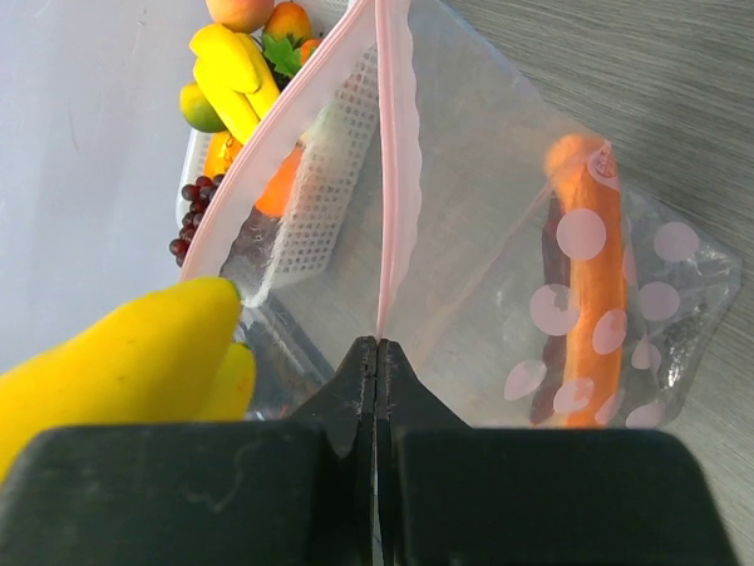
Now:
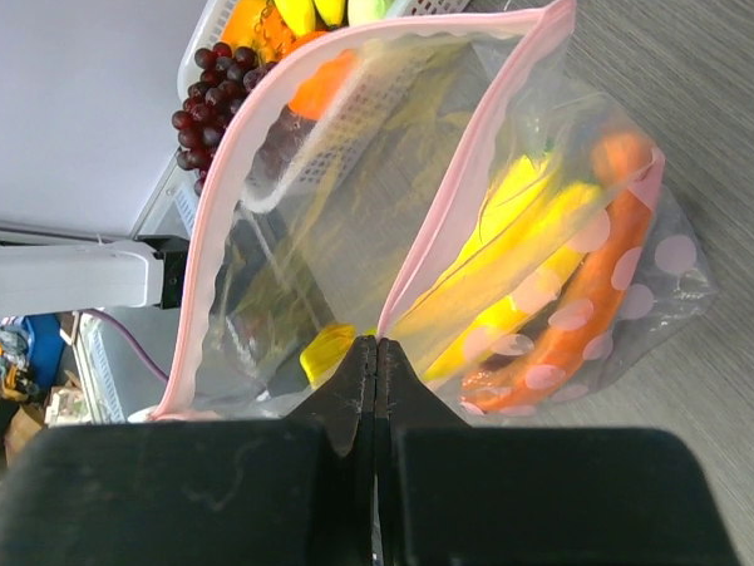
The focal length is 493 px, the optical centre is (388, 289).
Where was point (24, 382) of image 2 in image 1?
hidden
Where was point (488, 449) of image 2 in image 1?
on the gripper
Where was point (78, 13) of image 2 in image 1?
[90, 186]
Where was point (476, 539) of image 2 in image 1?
on the gripper
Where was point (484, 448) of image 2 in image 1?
on the gripper
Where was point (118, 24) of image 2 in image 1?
[123, 186]
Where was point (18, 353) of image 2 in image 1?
hidden
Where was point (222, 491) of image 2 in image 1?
on the gripper
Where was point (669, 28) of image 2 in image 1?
[550, 56]
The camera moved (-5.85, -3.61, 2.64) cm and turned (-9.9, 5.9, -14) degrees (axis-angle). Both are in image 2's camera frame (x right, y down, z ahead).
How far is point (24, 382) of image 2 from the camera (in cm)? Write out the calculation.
In image 1: hidden, so can't triangulate
Estimated depth ≈ 274.1 cm
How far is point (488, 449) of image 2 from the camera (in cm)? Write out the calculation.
In image 1: it moves with the camera, so can't triangulate
Estimated depth ≈ 3.4 cm
